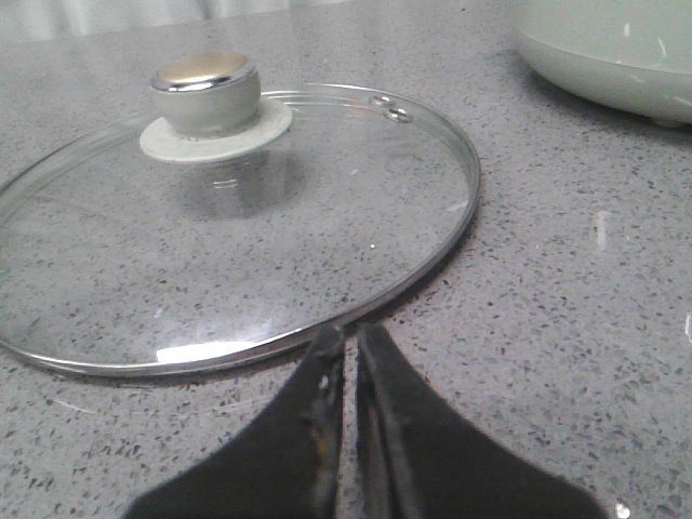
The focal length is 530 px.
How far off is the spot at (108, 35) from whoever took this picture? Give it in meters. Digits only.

0.588

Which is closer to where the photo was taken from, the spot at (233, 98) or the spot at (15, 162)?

spot at (233, 98)

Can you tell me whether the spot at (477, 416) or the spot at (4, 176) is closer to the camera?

spot at (477, 416)

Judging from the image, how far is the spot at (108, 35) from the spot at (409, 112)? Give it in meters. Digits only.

0.419

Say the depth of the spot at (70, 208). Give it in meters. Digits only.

0.278

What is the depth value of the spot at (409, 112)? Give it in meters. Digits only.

0.332

